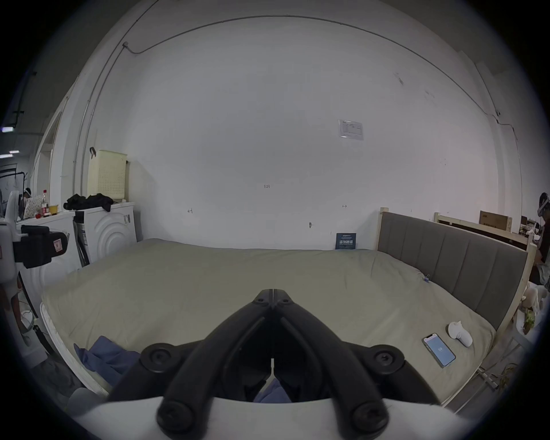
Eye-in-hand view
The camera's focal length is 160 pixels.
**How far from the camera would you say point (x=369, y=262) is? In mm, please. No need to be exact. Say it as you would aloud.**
Eight hundred seventy millimetres

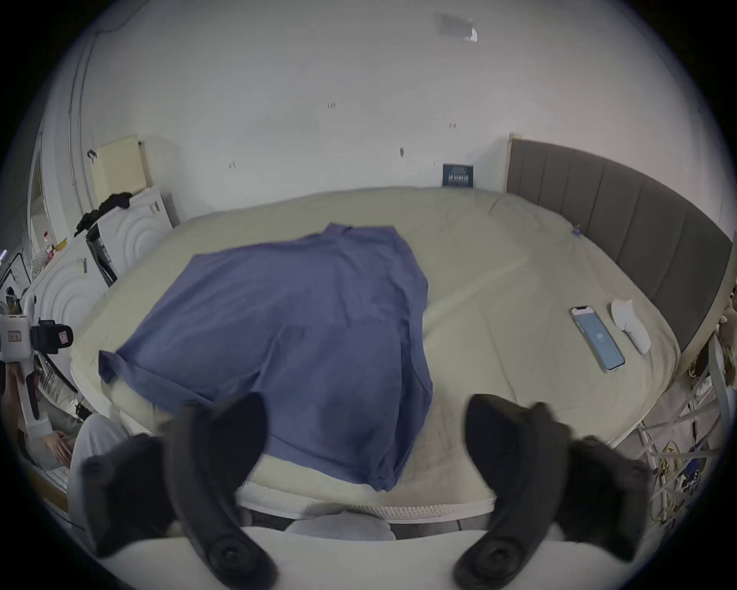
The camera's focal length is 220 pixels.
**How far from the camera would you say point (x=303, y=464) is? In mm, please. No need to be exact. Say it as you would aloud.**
One hundred sixty-one millimetres

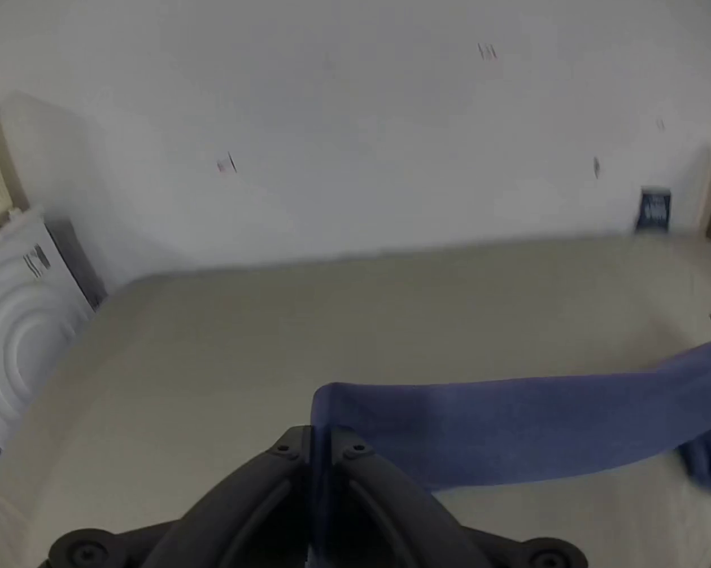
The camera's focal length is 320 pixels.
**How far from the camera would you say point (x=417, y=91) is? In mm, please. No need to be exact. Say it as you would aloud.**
Six hundred eighteen millimetres

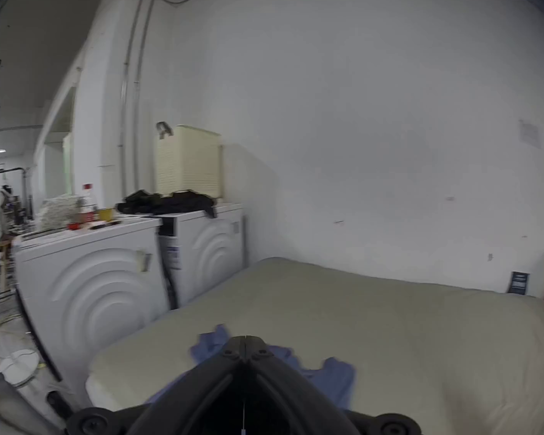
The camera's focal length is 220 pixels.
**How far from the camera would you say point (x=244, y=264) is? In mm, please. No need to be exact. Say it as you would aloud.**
One thousand five hundred fifty millimetres

